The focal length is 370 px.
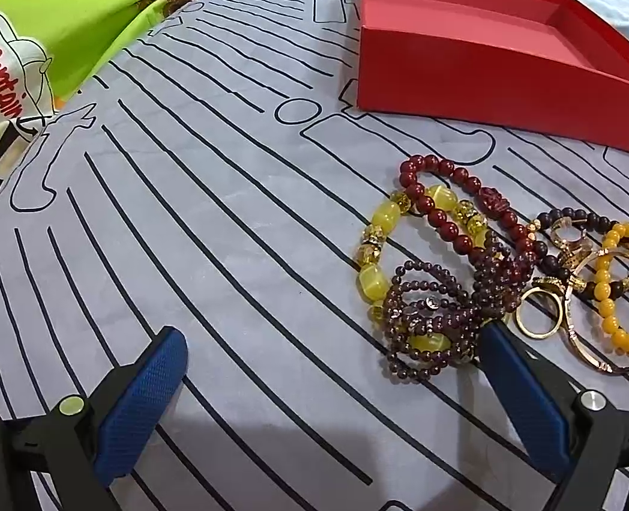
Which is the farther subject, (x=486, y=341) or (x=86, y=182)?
(x=86, y=182)

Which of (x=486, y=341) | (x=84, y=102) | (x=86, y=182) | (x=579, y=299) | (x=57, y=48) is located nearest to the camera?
(x=486, y=341)

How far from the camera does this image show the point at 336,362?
11.8cm

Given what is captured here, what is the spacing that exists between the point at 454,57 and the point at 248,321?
5.85 inches

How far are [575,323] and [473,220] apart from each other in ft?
0.204

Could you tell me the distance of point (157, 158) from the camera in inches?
6.67

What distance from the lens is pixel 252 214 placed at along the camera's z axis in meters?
0.151

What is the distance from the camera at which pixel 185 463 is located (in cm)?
9.8

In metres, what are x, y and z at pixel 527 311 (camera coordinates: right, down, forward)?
(0.082, 0.024, 0.125)

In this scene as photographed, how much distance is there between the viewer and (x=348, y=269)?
0.449 feet

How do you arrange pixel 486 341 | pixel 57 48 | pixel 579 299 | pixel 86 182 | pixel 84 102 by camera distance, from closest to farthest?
pixel 486 341 → pixel 579 299 → pixel 86 182 → pixel 84 102 → pixel 57 48

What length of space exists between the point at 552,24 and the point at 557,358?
0.386 meters

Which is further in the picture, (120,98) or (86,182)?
(120,98)

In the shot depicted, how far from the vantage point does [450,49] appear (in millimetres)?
145

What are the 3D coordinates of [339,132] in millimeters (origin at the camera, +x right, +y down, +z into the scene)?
(12, -62, 178)

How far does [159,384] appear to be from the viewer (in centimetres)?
9.6

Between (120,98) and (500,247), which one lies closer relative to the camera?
(500,247)

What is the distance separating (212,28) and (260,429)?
0.970 feet

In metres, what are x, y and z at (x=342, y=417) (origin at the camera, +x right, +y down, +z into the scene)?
(0.008, 0.051, 0.108)

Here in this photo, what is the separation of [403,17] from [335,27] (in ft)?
0.219

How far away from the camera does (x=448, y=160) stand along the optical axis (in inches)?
6.30

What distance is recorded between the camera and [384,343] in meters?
0.121

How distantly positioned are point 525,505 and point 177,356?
12.3 centimetres
